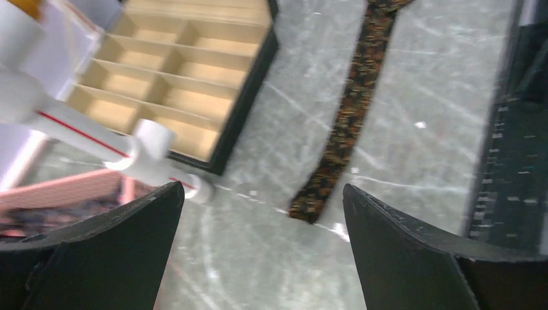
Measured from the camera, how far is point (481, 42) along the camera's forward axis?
387 mm

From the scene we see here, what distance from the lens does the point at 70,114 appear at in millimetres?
193

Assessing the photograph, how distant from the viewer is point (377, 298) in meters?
0.100

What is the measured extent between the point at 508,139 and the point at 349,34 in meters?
0.266

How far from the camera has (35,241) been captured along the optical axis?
6.9 cm

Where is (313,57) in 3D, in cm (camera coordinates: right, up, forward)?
(6.4, 16.1, 45.0)

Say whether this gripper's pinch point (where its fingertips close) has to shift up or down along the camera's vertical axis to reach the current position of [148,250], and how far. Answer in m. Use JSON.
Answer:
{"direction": "down", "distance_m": 0.020}

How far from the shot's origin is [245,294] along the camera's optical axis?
35.0 cm

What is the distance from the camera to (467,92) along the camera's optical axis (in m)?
0.368

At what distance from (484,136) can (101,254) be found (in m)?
0.412

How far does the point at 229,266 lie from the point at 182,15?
43.8 centimetres

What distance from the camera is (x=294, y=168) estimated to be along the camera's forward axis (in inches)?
15.44

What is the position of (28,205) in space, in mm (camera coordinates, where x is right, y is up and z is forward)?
(-393, -78, 443)

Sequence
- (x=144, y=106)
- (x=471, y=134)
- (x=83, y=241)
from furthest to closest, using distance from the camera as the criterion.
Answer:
(x=144, y=106), (x=471, y=134), (x=83, y=241)

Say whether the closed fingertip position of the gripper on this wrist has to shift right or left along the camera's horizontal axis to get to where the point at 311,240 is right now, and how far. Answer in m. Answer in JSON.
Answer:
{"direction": "right", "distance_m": 0.055}

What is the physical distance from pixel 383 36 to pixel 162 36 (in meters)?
0.409

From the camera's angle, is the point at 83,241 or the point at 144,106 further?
the point at 144,106

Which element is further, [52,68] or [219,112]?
[52,68]

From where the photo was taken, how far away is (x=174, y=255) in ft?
1.288

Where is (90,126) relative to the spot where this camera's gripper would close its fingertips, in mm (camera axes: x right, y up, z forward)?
(-133, 41, 62)

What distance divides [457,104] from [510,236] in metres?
0.169

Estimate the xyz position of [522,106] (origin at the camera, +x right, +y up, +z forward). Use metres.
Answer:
(0.308, 0.062, 0.341)

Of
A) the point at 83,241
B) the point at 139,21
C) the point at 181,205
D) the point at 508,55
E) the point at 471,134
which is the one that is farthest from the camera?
the point at 139,21

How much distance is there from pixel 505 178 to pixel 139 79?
58.1 cm

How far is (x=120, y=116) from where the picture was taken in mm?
500

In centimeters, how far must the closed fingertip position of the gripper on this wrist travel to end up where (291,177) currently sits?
24.2

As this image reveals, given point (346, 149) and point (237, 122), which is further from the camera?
point (237, 122)
